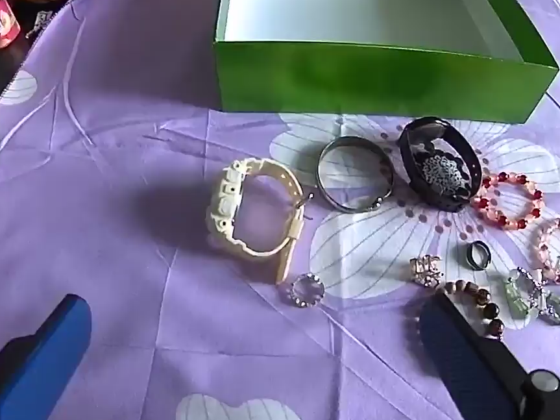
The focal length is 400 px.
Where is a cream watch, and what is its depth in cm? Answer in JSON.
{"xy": [226, 197], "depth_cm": 23.4}
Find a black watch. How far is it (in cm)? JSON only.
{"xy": [442, 179], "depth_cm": 27.8}
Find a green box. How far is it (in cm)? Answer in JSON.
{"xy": [331, 21], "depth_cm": 37.4}
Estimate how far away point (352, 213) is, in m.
0.27
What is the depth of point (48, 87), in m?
0.34
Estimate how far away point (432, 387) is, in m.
0.20
